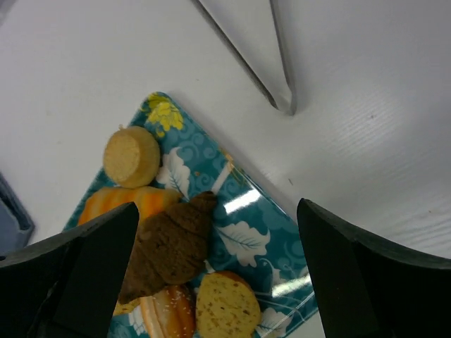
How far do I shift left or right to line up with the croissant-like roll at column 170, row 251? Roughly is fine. Left by 2 inches
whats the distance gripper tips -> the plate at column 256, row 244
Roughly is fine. Roughly 5 inches
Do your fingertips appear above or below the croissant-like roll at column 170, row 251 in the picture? Above
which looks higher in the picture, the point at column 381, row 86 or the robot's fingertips The point at column 381, row 86
